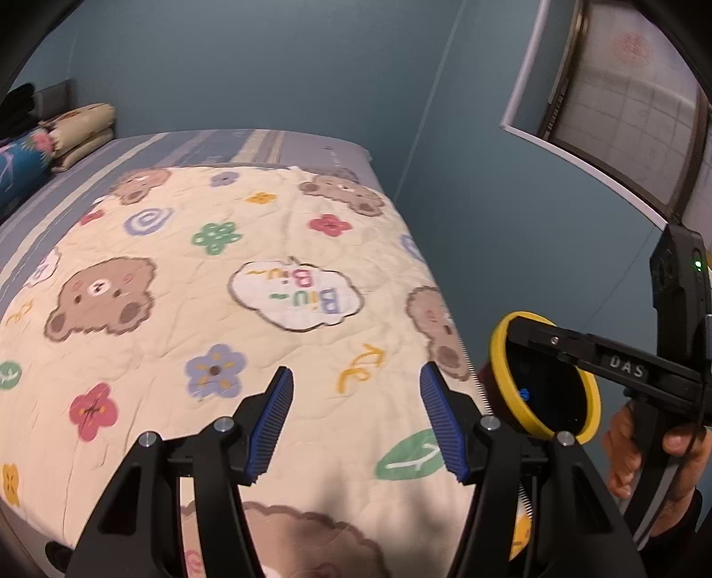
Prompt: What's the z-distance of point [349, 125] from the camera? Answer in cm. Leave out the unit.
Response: 139.7

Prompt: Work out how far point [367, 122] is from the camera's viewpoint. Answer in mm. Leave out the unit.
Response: 1396

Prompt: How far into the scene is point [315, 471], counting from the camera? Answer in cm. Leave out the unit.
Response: 22.5

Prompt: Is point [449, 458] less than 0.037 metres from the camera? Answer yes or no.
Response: no

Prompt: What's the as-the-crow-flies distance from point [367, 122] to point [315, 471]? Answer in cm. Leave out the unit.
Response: 171.5

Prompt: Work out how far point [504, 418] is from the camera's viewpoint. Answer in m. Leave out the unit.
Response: 0.323

